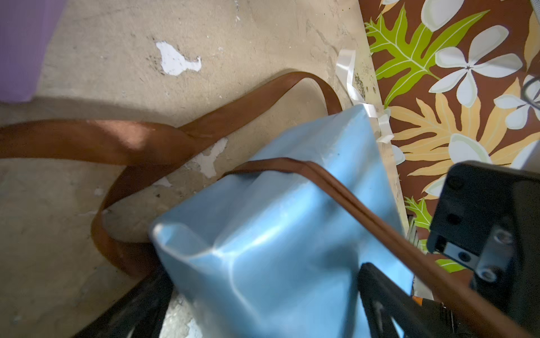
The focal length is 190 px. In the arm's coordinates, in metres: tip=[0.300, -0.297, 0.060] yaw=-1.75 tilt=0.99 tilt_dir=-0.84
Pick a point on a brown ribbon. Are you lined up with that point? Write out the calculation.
Brown ribbon: at (152, 148)
Where the gripper would land if lowered straight down: (268, 274)
Offset right in the image ~ -0.050 m
Offset up in the image ~ 0.060 m
Image right, in the arm's axes = (cos(yaw), sin(yaw)) = (cos(-1.75), sin(-1.75)) = (-0.178, -0.984)
Image up, in the arm's axes = (-sin(yaw), cos(yaw)) = (0.984, -0.178)
Move = offset right * image right + offset up * image up = -0.050 * (-0.178, -0.984) + 0.060 * (0.984, -0.178) = (0.068, 0.039) m
New position = tip + move = (0.300, -0.297) + (0.068, 0.039) = (0.368, -0.258) m
Length of the move = sqrt(0.068**2 + 0.039**2) = 0.078 m
Lined up (within 0.02 m)? 0.078 >= 0.02, so no
